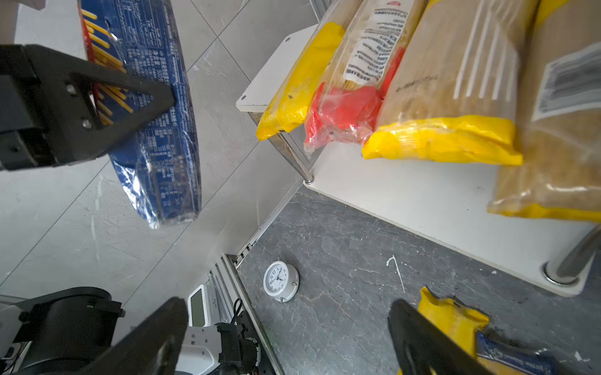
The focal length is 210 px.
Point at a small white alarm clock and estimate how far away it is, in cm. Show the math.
Position in the image: (280, 279)
Edges: (266, 271), (296, 290)
Size in pixels = √((296 − 266)² + (290 − 271)²) = 36 px
Actual size ≈ 9.3 cm
Depth = focal length × actual size ÷ size in pixels = 210 × 9.3 ÷ 36 = 54.3 cm
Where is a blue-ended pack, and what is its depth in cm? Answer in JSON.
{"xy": [130, 30], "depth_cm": 16.6}
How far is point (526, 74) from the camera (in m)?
0.11
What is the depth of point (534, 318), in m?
0.31
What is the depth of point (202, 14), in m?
0.47
